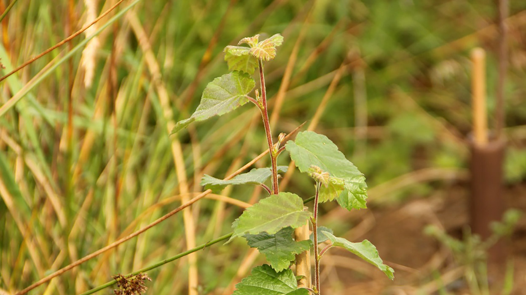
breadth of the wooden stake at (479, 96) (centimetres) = 1.8
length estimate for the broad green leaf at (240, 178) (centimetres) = 5.9
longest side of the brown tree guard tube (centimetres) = 17.0
